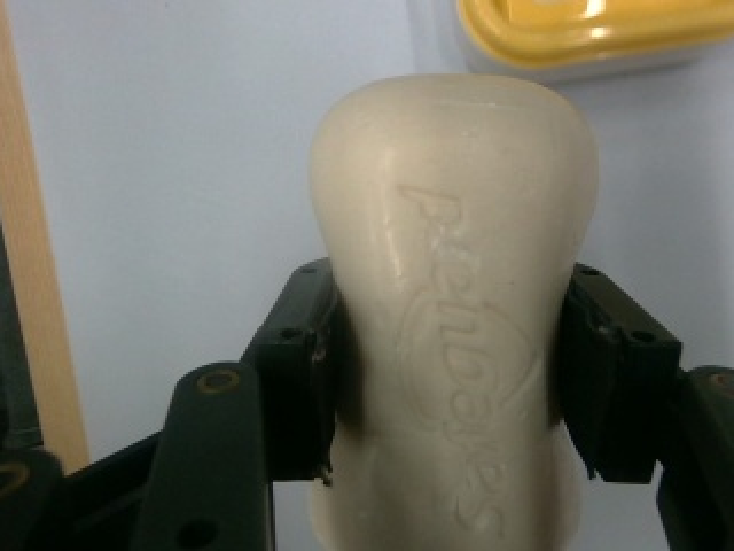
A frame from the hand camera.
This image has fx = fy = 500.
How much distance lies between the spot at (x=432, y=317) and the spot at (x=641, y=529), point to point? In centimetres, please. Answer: 18.1 centimeters
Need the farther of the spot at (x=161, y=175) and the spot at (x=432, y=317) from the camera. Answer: the spot at (x=161, y=175)
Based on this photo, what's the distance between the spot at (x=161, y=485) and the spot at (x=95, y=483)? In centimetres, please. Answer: 1.7 centimeters
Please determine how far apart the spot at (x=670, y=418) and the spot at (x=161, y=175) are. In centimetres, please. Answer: 18.0 centimeters
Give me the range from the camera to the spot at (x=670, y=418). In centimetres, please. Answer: 6.7 centimeters
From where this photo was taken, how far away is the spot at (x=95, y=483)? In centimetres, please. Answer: 6.2 centimeters
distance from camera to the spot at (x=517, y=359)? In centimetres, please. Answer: 7.0 centimeters
